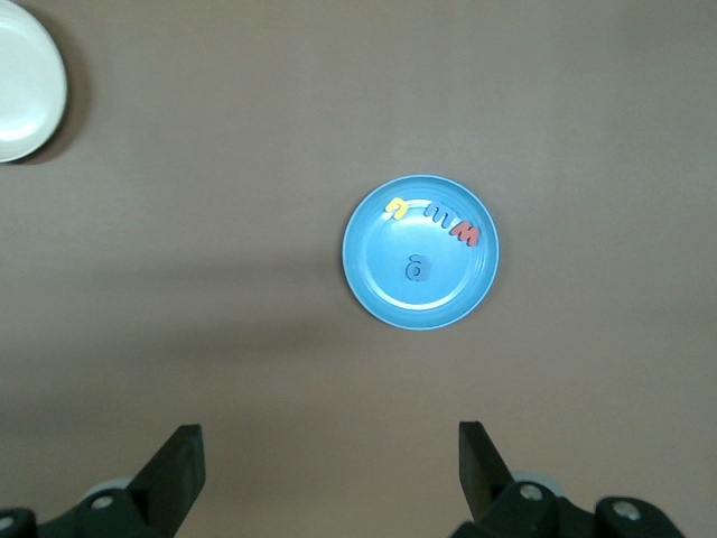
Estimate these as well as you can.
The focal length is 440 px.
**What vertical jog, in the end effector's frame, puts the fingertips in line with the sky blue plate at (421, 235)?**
Up by 5.8 cm

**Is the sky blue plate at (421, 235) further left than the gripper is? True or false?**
False

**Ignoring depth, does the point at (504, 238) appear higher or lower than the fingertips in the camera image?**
Higher

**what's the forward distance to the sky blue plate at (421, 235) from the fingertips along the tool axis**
41.3 cm

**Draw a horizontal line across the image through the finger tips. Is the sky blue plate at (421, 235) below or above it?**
Above

